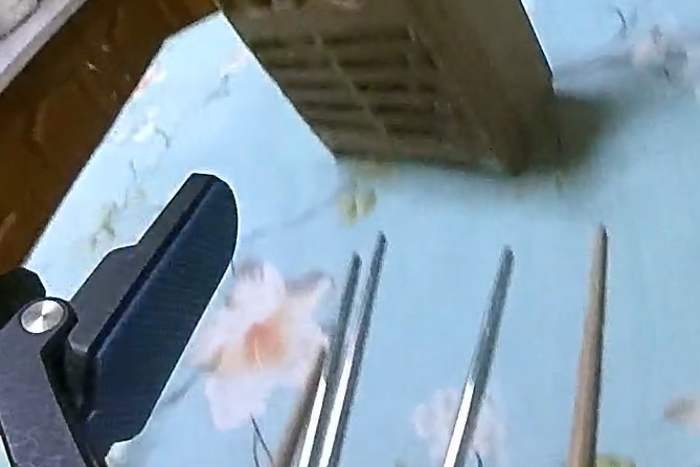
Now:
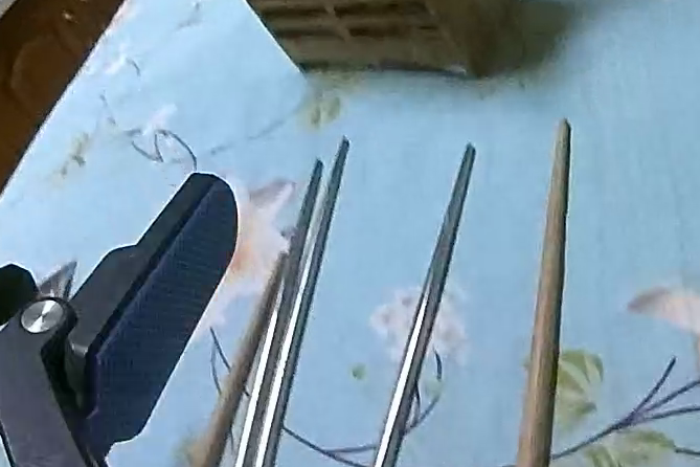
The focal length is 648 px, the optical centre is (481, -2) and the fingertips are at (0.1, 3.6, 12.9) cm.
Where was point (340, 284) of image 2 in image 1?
[381, 384]
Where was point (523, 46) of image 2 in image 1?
[558, 144]
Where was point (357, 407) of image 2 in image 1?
out of view
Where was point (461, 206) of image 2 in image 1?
[500, 309]
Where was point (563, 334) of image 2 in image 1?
[600, 434]
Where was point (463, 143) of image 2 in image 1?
[500, 245]
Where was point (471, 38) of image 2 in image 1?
[507, 136]
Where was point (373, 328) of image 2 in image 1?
[414, 428]
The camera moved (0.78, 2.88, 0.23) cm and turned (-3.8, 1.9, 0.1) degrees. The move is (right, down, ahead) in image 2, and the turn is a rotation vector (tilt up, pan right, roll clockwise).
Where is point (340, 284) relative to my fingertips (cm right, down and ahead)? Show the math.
Same point in image 1: (381, 384)
Lens distortion: too large to triangulate
Estimated depth ≈ 24.2 cm
Right of the camera ≈ -5.8 cm
Down from the camera ≈ 11.7 cm
From the fingertips = (right, down, depth) − fingertips = (-5.8, 11.7, 24.2) − (0.1, 3.6, 12.9) = (-5.9, 8.1, 11.3) cm
Would closing now pinch that exact spot? no
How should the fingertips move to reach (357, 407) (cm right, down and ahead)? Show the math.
Same point in image 1: out of view, so can't triangulate
Estimated depth ≈ 19.1 cm
Right of the camera ≈ -4.4 cm
Down from the camera ≈ 14.4 cm
From the fingertips = (right, down, depth) − fingertips = (-4.4, 14.4, 19.1) − (0.1, 3.6, 12.9) = (-4.5, 10.8, 6.2) cm
Would closing now pinch that exact spot? no
